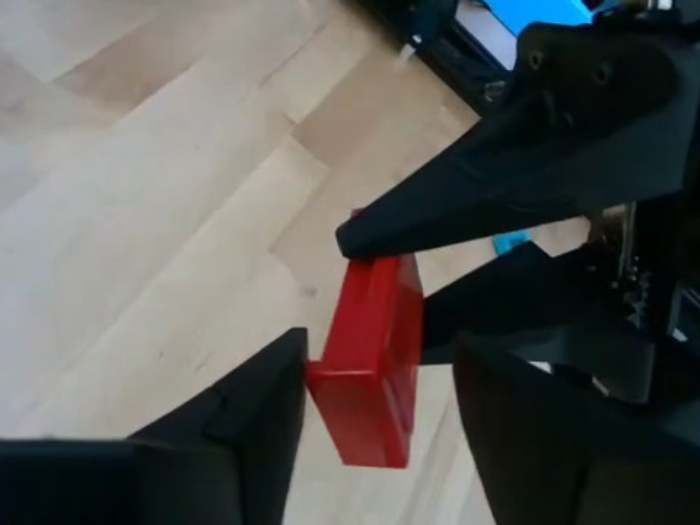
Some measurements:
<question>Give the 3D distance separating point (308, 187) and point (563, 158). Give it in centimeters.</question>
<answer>approx 29.9 cm</answer>
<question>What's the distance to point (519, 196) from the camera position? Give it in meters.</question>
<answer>The camera is 0.109 m from point (519, 196).</answer>
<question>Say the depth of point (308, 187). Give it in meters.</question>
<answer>About 0.390 m from the camera.</answer>
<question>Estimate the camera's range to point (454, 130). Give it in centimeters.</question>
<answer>I'd estimate 51.0 cm.</answer>
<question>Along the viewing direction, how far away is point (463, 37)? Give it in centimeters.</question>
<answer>Approximately 53.6 cm.</answer>
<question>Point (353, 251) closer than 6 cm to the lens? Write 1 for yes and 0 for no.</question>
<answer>0</answer>
